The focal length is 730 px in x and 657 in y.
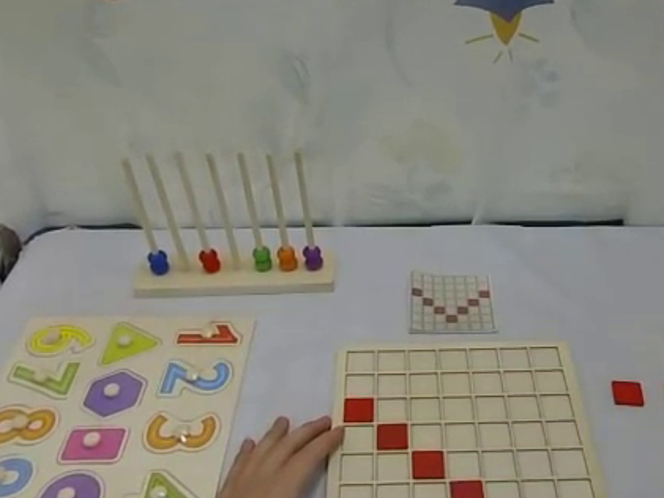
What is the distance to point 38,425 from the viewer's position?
67.4cm

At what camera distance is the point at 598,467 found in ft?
1.98

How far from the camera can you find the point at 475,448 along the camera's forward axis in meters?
0.62

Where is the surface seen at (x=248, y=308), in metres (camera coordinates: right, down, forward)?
(-0.083, 0.067, 0.771)

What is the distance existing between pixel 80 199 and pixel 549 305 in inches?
21.63

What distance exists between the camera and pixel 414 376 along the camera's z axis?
692mm

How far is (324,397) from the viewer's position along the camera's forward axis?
676mm

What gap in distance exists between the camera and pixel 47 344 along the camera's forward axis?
74.8cm

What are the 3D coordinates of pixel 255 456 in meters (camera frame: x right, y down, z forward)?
(-0.059, 0.184, 0.611)

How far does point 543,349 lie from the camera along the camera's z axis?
702 mm

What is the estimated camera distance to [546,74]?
0.75m

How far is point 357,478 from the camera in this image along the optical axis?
61.2 cm

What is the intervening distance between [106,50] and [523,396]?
0.54 m

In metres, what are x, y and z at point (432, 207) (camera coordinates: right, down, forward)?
(0.120, -0.056, 0.861)
